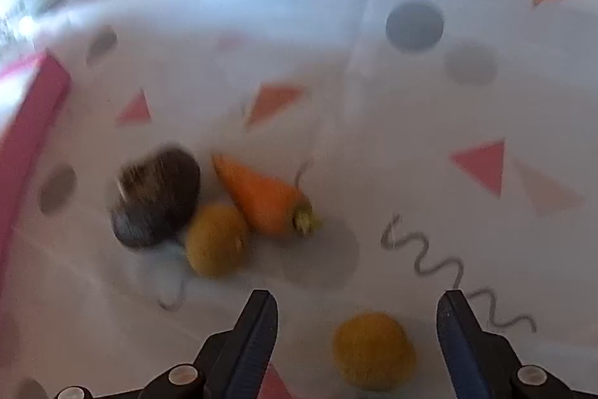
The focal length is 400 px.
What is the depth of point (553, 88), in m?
0.17
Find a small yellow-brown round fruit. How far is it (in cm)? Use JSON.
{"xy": [373, 352], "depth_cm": 11.1}
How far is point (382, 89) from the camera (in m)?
0.18
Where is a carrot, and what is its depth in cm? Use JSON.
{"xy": [277, 210], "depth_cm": 13.9}
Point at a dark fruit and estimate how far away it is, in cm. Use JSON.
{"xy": [159, 187], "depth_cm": 13.0}
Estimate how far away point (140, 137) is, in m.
0.18
